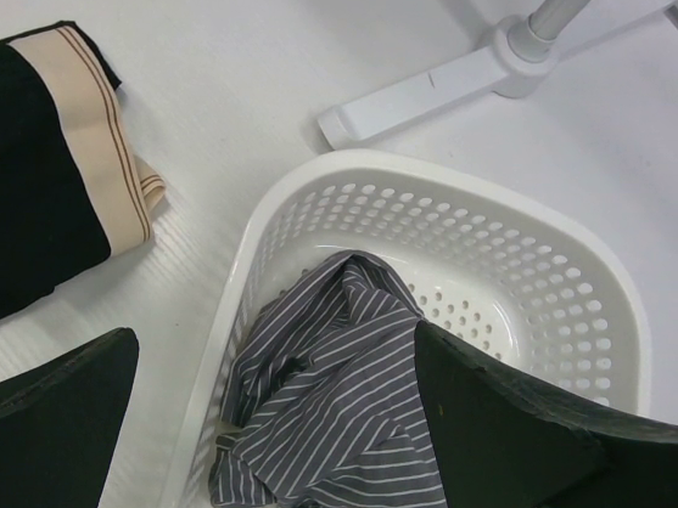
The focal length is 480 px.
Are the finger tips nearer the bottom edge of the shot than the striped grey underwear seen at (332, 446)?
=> No.
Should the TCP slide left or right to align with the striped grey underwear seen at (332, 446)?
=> Right.
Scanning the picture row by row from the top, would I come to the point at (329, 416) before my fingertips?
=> No.
